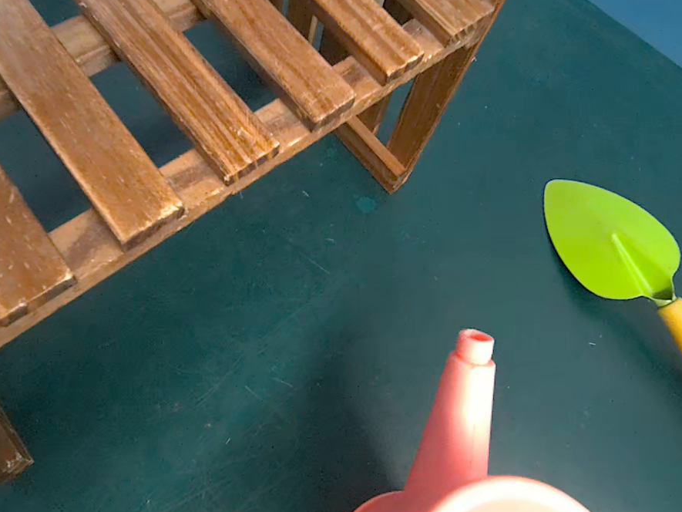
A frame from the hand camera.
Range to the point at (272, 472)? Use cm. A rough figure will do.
29
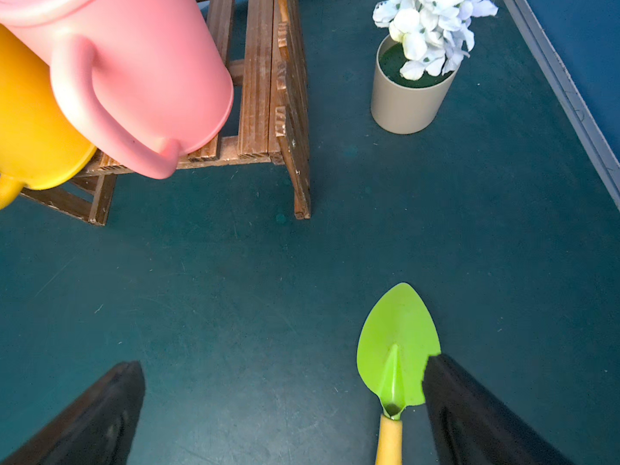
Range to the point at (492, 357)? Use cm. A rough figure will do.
31
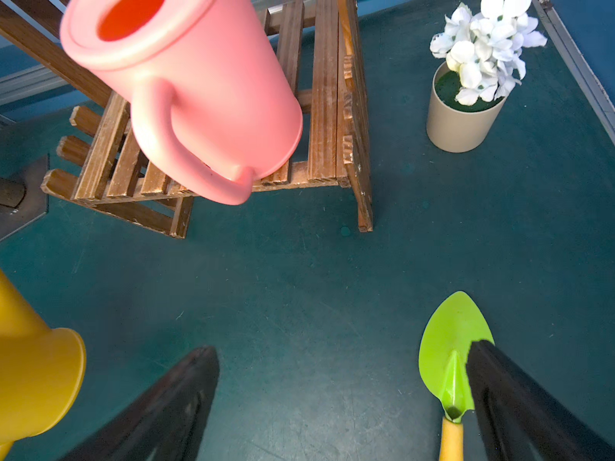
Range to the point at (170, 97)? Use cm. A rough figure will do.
13
